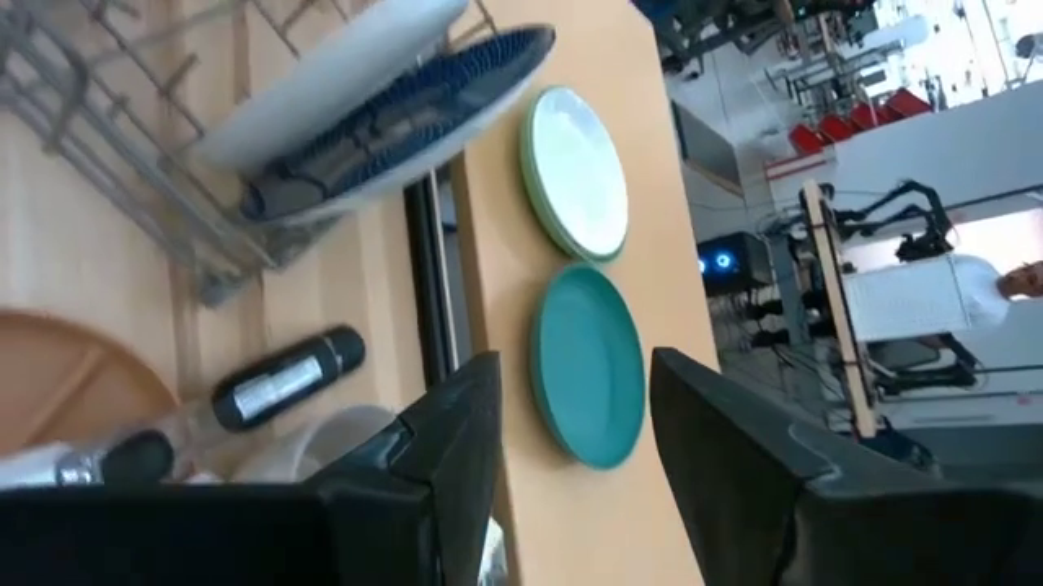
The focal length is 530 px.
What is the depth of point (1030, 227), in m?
2.876
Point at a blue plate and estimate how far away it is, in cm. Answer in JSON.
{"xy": [411, 129], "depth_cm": 26.3}
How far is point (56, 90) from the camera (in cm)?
29.8
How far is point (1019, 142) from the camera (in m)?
3.478
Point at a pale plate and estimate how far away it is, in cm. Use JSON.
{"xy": [356, 62], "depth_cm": 23.9}
